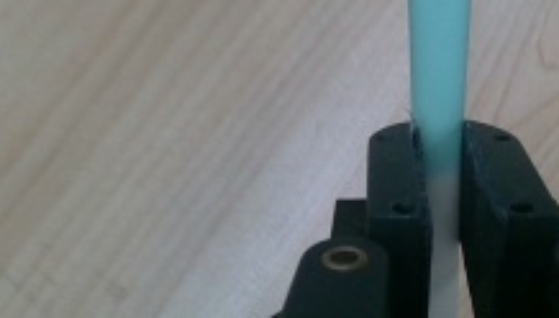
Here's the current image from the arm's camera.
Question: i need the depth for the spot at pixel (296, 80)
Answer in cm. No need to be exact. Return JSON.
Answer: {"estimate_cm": 19}

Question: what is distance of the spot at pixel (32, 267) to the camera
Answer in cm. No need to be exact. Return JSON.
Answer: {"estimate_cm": 21}

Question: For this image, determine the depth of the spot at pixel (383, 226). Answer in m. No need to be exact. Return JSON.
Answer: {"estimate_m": 0.08}

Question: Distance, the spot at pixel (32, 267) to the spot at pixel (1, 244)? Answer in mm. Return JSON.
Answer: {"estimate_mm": 14}

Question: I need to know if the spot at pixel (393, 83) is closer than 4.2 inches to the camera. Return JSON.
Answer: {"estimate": false}

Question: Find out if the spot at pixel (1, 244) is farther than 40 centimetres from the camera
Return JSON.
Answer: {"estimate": false}

